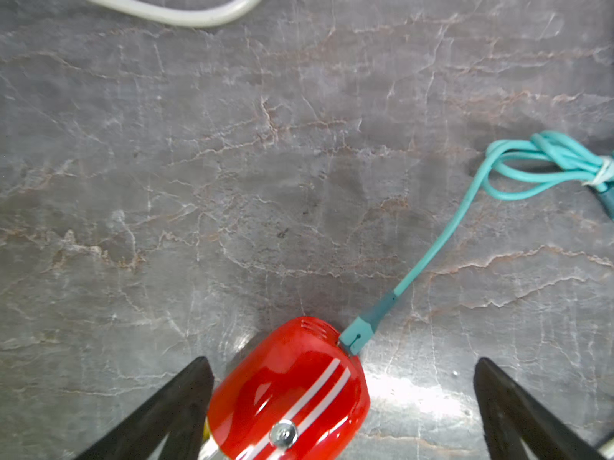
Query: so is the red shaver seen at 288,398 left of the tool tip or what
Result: yep
